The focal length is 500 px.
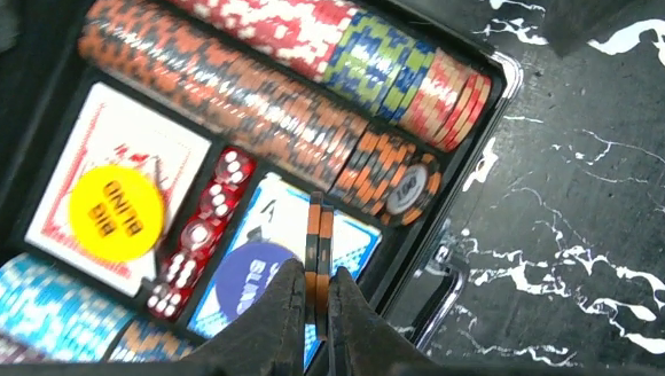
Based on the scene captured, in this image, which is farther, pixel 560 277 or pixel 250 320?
pixel 560 277

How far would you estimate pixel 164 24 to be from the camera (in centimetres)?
22.7

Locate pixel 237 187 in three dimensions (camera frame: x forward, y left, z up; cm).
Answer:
(25.0, 4.8, 0.0)

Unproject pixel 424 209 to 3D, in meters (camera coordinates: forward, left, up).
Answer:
(0.230, -0.043, -0.010)

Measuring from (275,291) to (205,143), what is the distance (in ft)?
0.502

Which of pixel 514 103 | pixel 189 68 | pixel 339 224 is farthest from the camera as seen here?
pixel 514 103

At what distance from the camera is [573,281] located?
0.901 ft

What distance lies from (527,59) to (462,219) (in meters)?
0.091

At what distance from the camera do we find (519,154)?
0.885 feet

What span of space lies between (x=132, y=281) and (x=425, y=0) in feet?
0.694

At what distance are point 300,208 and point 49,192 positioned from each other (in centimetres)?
13.0

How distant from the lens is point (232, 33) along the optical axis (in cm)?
23.6

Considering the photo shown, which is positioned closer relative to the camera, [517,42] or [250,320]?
[250,320]

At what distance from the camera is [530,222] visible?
273 millimetres

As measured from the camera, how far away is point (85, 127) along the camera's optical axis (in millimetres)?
249

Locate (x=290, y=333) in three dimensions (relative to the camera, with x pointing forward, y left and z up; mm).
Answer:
(88, 8, -26)

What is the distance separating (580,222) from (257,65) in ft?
0.627

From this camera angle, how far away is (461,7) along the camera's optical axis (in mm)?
265

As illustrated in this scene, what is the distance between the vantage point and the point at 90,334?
0.782 feet

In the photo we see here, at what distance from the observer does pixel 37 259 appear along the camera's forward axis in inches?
10.03

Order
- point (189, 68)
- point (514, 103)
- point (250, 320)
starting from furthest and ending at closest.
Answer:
point (514, 103) > point (189, 68) > point (250, 320)

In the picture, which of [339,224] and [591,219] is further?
[591,219]

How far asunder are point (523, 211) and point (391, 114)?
9.9cm
